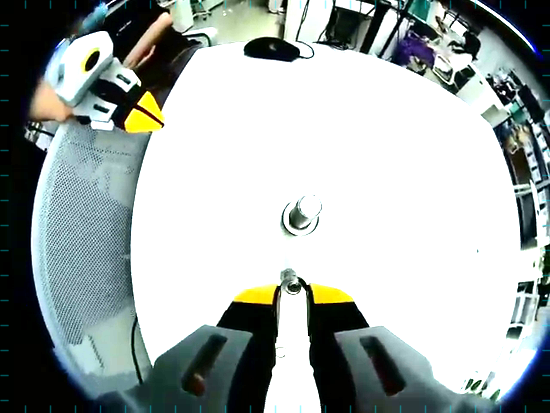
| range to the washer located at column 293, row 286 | 12.8 centimetres |
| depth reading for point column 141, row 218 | 18.1 centimetres |
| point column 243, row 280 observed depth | 17.3 centimetres |
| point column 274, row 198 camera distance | 19.6 centimetres |
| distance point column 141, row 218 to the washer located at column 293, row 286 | 20.4 centimetres |
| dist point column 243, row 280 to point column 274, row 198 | 9.3 centimetres |
